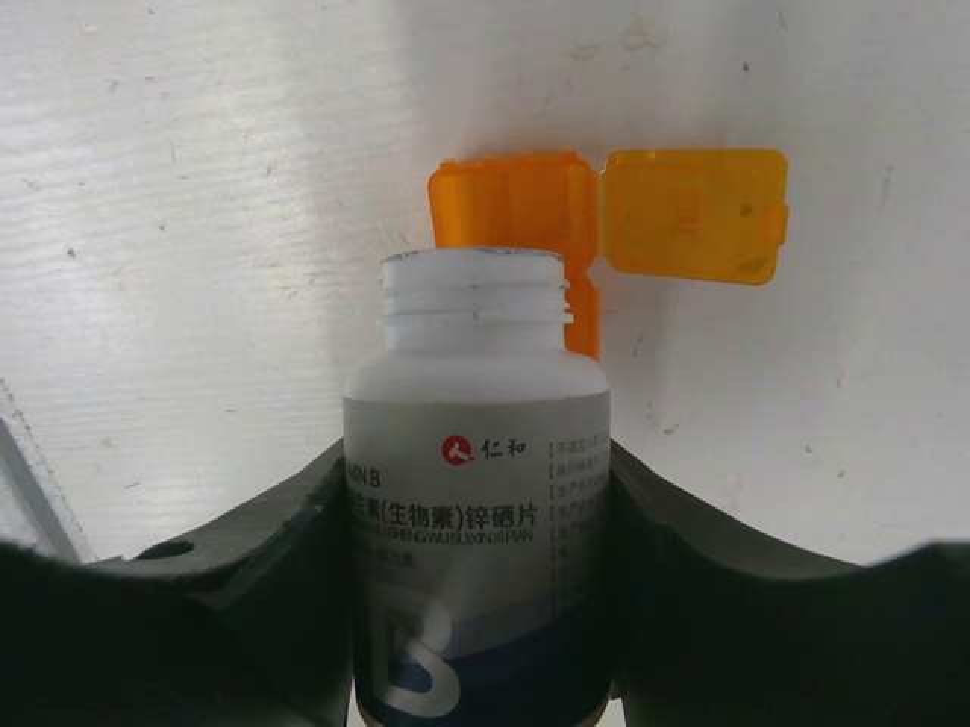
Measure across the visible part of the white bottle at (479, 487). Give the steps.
Physical size ≈ 4.5 cm
Opposite edges: (349, 487), (605, 487)
Size in the image = 605 - 349 = 256 px
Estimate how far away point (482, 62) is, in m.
0.145
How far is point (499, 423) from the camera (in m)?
0.090
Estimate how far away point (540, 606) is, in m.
0.094
